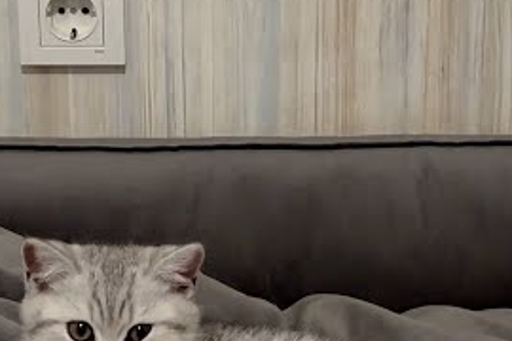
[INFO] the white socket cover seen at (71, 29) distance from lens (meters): 1.29
